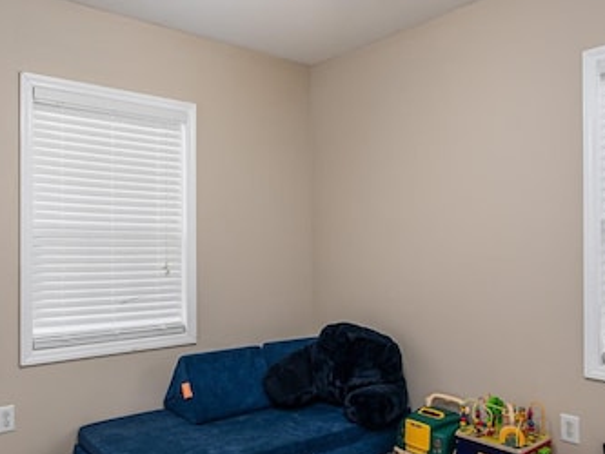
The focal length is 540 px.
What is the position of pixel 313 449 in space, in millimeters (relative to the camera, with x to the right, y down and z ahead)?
(49, 1179, 2857)

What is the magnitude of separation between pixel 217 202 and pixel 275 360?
1.11 meters

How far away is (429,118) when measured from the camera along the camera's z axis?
11.3 feet

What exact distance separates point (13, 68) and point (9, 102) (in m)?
0.19

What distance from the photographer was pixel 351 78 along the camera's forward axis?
3925 mm

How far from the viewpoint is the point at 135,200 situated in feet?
10.7

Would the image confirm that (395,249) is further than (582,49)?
Yes

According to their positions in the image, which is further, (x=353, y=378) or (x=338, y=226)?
(x=338, y=226)

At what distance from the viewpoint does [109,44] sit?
3.13 m

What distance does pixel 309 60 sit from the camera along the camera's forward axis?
4115mm

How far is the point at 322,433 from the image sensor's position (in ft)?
9.64

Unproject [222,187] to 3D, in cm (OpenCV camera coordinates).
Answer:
(-55, -26, 366)

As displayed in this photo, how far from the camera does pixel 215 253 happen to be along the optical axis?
3607 millimetres

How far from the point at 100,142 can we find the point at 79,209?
16.5 inches

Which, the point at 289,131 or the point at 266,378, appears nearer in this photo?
the point at 266,378

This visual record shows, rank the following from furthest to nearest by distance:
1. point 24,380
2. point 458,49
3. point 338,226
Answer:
point 338,226 > point 458,49 > point 24,380

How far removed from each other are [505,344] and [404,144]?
4.49 feet

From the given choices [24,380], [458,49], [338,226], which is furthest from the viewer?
[338,226]

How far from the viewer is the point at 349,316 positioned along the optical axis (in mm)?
3907

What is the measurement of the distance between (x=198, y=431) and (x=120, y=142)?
5.67 feet

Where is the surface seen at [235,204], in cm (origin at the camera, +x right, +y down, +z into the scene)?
(-48, -16, 373)

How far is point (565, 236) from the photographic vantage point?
285 cm

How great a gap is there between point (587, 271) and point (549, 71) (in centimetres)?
103
